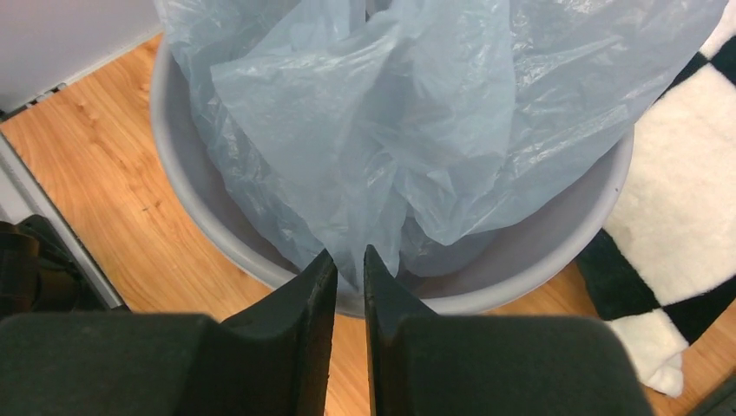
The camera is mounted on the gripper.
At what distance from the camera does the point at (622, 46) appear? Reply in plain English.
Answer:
The point at (622, 46) is at a depth of 14.6 cm.
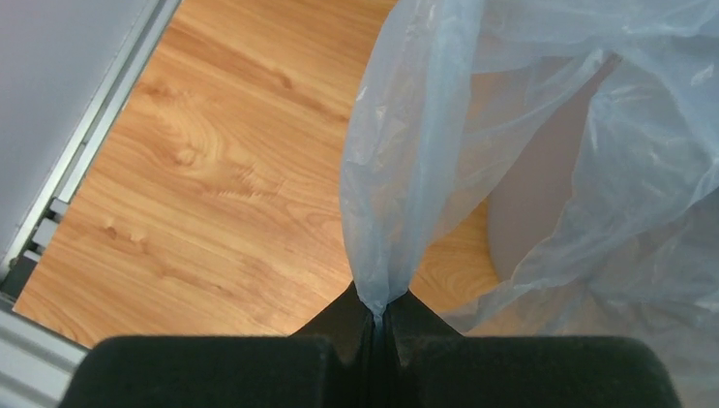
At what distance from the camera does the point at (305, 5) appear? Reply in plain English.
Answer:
The point at (305, 5) is at a depth of 35.7 cm.
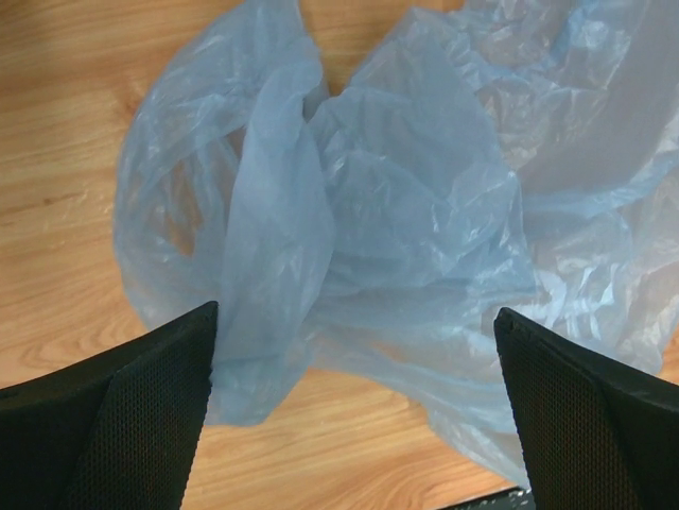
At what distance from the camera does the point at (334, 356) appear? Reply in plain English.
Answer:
The point at (334, 356) is at a depth of 20.9 cm.
